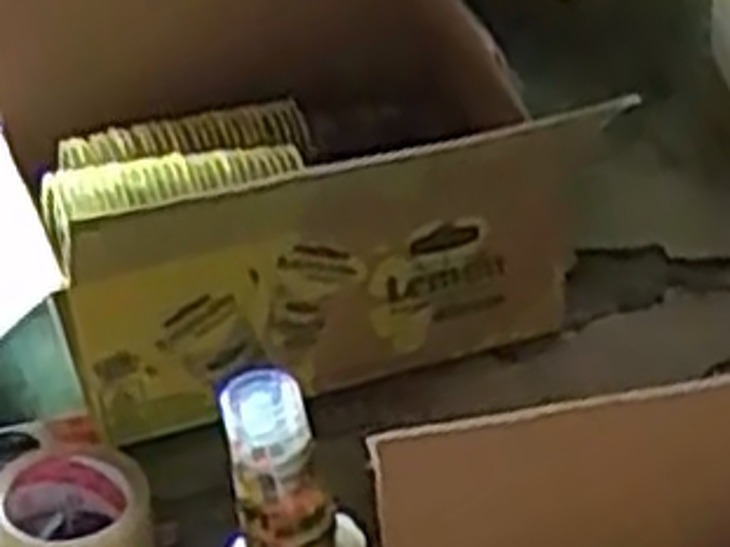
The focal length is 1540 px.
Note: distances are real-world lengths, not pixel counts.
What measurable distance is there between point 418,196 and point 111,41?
284mm

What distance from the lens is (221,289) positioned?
0.95 m

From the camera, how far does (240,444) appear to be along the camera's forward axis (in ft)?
2.46

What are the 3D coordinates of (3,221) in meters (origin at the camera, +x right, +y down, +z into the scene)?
(-0.270, -0.038, 1.159)

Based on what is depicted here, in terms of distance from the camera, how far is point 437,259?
39.22 inches

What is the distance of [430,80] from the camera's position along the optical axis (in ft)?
3.50

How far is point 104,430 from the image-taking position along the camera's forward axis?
0.97 meters

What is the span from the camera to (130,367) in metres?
0.96

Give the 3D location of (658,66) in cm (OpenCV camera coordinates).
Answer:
(25.0, -17.5, 132.7)

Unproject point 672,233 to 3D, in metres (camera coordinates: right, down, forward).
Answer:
(0.239, -0.030, 1.204)

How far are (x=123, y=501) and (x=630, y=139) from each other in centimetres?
50.5

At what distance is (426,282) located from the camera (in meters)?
1.00

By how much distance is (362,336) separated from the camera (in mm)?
1013

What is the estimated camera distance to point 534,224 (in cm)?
100.3
